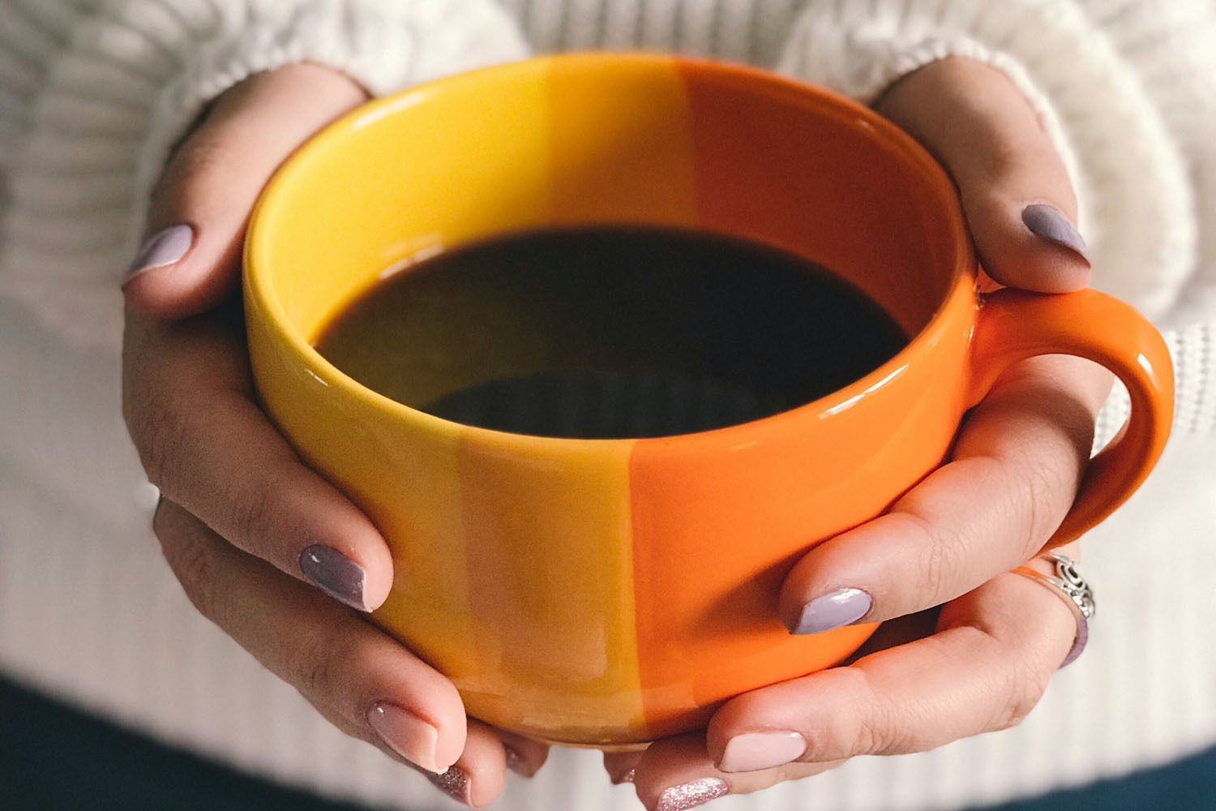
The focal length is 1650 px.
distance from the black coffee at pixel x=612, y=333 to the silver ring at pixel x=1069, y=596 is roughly 9.2 cm
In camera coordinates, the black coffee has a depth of 28.4 cm.
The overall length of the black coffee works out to 9.9 cm.
